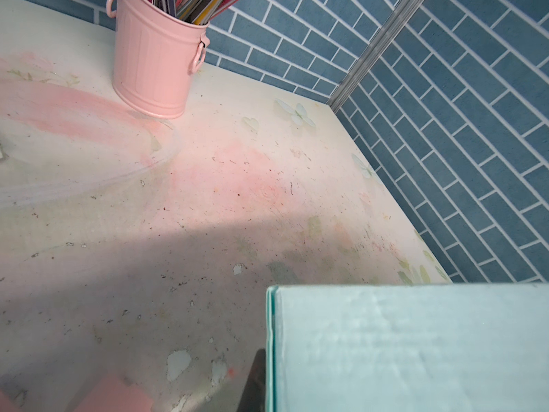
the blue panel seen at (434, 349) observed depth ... 6.4 cm
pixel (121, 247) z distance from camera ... 21.0 cm
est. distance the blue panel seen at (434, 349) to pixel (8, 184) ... 30.3 cm
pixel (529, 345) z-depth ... 6.5 cm
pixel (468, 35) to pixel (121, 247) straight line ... 80.5 cm
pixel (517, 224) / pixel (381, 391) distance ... 69.4 cm
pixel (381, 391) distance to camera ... 5.7 cm
